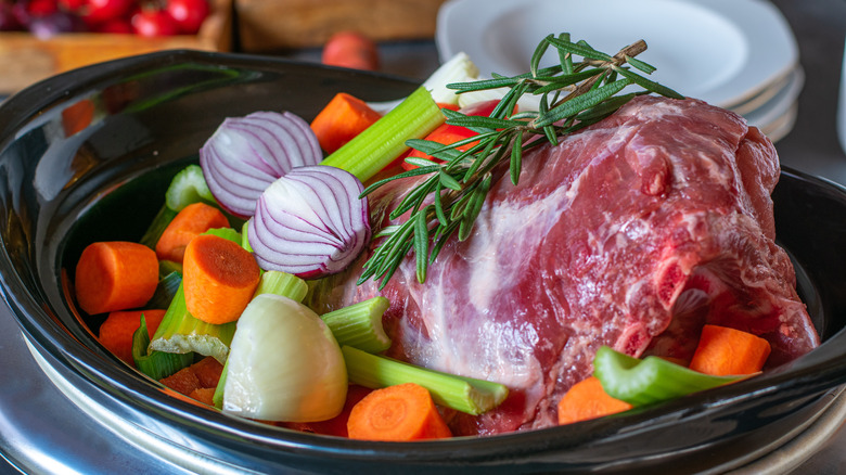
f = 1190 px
So how far is the white onion half @ <283, 364> from the green celery rib @ <427, 379>? Report lengths in cm. Round it. Write numbers in words. Answer: Six centimetres.
Tell me the distance between the camera and the rosemary sprig. Report lengths in cm. Round it. Write numbers in words. Answer: Forty-nine centimetres.
How far back from the lens is the red onion half @ <255, 156>? Report lengths in cm. Round it. Write numbers in words. Answer: Fifty-eight centimetres.
At what distance from the camera does the green celery rib @ <427, 379> appear? Report lengths in cm. Round it. Write numbers in words. Answer: Forty-seven centimetres.
